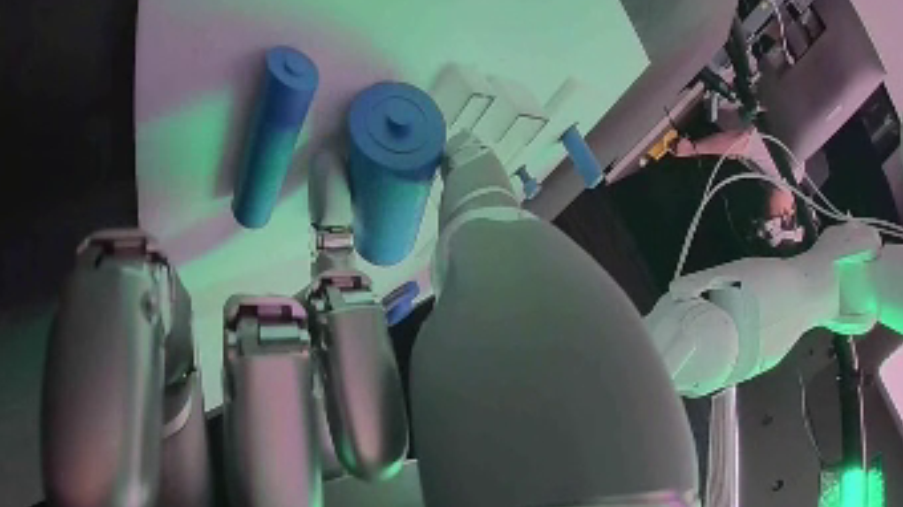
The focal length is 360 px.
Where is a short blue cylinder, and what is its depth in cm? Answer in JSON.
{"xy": [288, 86], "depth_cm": 7.9}
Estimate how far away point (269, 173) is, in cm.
9.7
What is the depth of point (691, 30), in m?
0.29
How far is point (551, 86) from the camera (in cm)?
19.9
